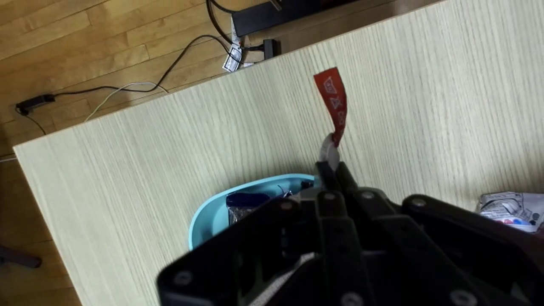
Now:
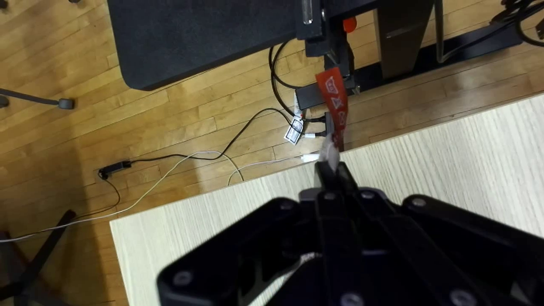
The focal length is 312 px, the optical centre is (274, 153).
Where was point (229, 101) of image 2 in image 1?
[161, 26]
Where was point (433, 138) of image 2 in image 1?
[340, 48]
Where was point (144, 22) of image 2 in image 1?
out of view
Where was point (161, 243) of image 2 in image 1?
[74, 166]
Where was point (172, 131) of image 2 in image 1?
[99, 61]
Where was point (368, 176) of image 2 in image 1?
[279, 88]
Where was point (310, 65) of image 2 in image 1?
out of view
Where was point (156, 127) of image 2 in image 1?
[79, 55]
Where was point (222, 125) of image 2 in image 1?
[155, 53]
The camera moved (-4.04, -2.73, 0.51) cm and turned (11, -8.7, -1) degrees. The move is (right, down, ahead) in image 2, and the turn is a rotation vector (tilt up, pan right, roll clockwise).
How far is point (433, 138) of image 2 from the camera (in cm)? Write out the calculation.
Same point in image 1: (340, 48)
Lens distortion: small
Corrected for the turn = (340, 48) rotated by (-11, 8.7, 1) degrees = (389, 110)
Shift in x = 389 − 433 = -44 px
Pixels from centre = 389 − 274 = 115 px
Depth = (focal length × move right − pixels from centre × move ahead) ÷ shift = (312 × (-4.04) − 115 × 0.51) ÷ (-44) = (-1260.48 − 58.65) ÷ (-44) = -1319.13 ÷ (-44) = 30.0 cm
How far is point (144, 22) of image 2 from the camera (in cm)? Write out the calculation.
Same point in image 1: out of view, so can't triangulate
Estimated depth ≈ 28.3 cm
